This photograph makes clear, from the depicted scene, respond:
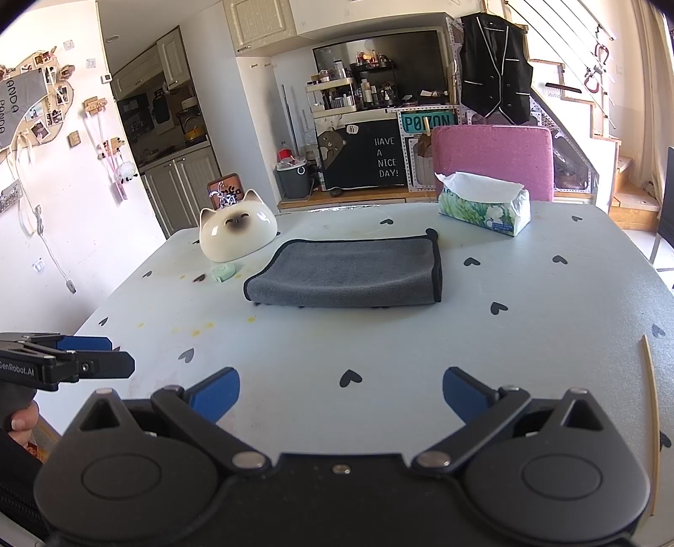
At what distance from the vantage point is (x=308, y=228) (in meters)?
0.69

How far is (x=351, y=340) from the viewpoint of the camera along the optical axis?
38.2cm

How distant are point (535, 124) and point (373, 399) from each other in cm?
200.8

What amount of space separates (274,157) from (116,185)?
141.8 cm

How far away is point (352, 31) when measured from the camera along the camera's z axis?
1715mm

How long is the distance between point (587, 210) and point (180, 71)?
266.5 cm

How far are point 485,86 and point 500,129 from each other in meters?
0.29

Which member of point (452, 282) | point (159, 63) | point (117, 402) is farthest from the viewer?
point (159, 63)

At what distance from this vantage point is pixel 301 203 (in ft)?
7.65

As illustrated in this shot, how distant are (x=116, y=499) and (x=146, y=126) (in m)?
3.72

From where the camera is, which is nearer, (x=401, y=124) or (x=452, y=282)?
(x=452, y=282)

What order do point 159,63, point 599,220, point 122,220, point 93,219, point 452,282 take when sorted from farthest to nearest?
point 159,63 → point 122,220 → point 93,219 → point 599,220 → point 452,282

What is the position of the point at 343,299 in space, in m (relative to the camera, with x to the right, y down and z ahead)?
(0.009, 0.035, 0.430)

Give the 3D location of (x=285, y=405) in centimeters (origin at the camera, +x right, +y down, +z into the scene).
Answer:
(-5.7, 14.3, 31.8)

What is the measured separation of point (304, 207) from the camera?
2.30m

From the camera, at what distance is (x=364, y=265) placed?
1.632 feet

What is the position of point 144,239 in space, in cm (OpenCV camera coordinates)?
(-89.8, -17.2, 126.7)

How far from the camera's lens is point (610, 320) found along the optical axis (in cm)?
29.2

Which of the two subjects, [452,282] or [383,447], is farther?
[452,282]

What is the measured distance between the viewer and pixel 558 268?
40.3 cm

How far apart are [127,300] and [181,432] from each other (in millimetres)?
710

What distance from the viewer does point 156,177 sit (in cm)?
251.3

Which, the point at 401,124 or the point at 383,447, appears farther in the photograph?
the point at 401,124
